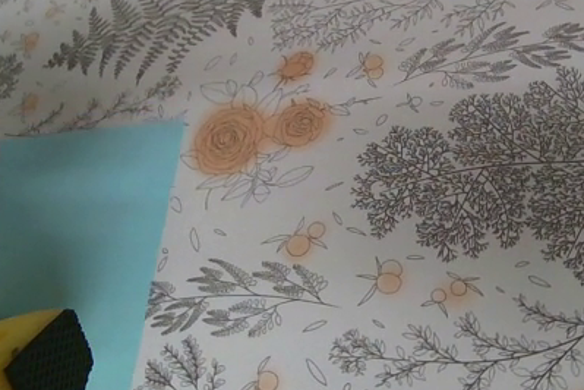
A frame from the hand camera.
<question>Along the gripper's pointing direction, would the light blue paper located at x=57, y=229 lie beyond a 40 centimeters advance?</question>
<answer>no</answer>
<question>How far is the light blue paper displaced sideways from the gripper fingers (cm)? Leave out the unit. Use signs: + is left.</question>
<answer>16.5</answer>
